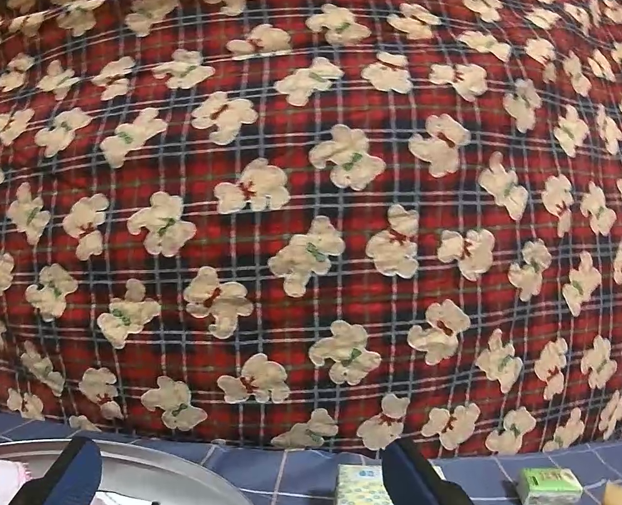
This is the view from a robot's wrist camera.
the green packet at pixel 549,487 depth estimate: 27.4 centimeters
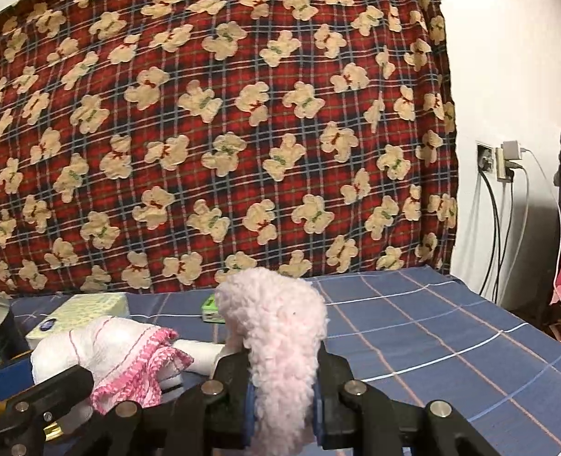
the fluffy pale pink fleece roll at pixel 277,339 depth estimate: 8.4 centimeters
